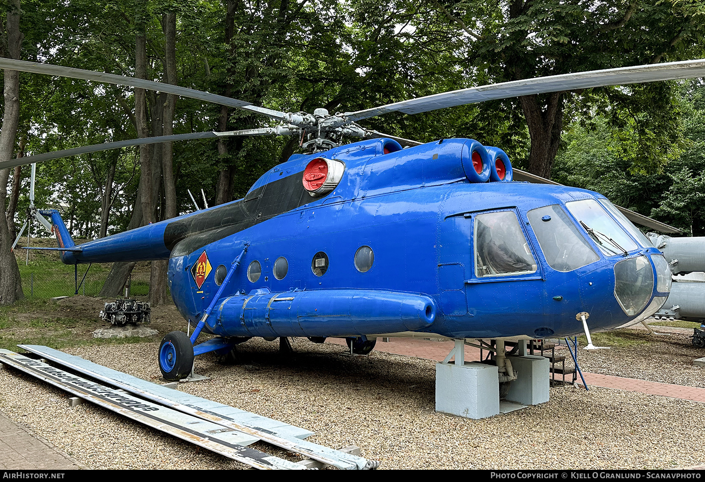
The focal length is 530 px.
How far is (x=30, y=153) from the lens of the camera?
3450 centimetres

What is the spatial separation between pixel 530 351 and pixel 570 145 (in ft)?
117

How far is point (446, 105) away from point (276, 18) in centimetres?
1375

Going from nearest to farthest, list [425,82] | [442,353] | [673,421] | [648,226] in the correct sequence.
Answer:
[673,421]
[648,226]
[442,353]
[425,82]

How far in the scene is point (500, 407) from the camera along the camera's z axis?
7.93m

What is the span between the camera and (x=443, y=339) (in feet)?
25.6

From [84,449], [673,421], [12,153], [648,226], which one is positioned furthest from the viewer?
[12,153]

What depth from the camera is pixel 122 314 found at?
14758 mm

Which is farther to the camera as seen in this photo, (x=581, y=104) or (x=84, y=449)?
(x=581, y=104)

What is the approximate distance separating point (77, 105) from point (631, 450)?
25806 millimetres

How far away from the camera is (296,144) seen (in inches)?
875

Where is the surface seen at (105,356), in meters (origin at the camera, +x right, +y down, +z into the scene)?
(-5.51, 2.57, 11.78)

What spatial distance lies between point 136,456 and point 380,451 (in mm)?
2593

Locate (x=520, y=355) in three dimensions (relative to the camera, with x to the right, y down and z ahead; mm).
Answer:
(2713, 1855, 8531)

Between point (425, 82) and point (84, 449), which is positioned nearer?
point (84, 449)

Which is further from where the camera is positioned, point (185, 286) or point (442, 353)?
point (442, 353)

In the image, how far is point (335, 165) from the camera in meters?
8.91

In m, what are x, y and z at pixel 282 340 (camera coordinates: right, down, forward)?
(-1.56, 2.23, 11.84)

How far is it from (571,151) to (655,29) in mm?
26990

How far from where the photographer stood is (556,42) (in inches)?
569

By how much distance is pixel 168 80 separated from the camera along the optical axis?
19.4 m

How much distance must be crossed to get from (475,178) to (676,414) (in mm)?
4641

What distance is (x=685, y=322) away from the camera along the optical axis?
2233cm
